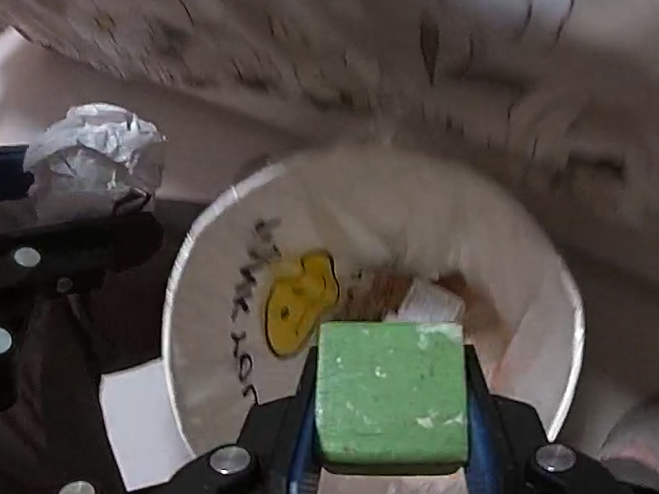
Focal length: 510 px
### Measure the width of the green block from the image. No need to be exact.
around 1 inch

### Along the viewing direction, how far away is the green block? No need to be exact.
around 4 inches

